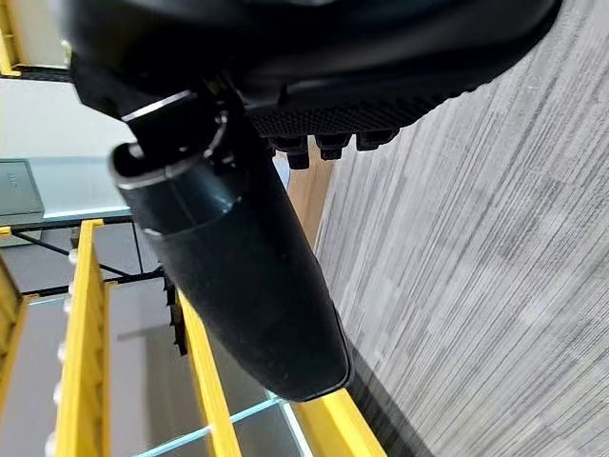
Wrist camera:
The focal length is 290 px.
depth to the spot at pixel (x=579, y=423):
0.515 m
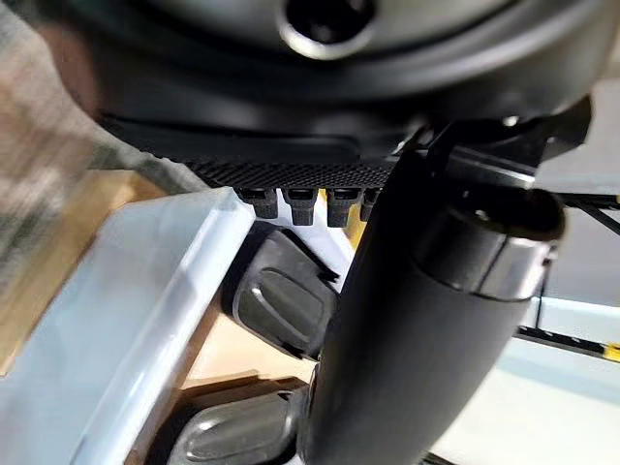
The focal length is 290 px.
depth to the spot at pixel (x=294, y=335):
0.442 m
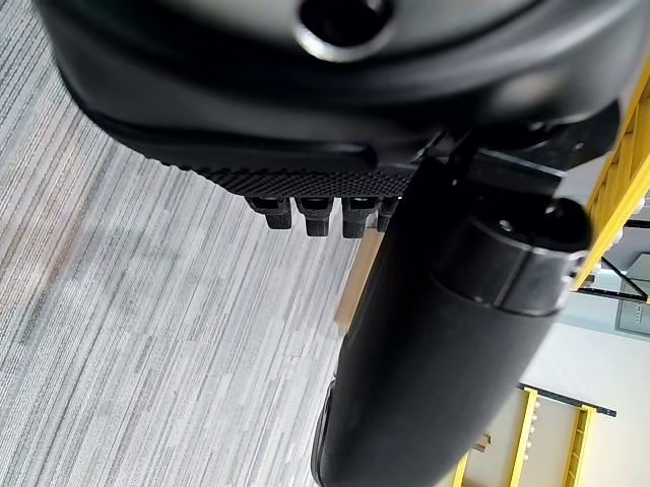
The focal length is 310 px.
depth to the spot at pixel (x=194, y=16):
0.042 m
